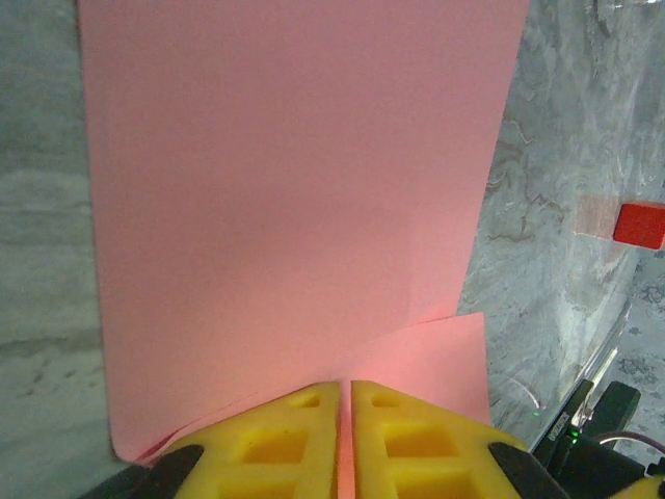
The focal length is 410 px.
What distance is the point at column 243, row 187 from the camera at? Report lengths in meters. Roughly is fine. approx. 0.06 m
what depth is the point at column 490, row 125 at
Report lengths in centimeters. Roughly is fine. approx. 11 cm
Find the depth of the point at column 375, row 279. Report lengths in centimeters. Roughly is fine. approx. 9 cm
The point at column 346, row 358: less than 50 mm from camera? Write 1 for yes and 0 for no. 0
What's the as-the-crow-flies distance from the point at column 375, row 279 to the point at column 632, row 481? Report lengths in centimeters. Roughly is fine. approx. 35 cm
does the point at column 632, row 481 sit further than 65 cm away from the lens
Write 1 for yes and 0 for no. 0
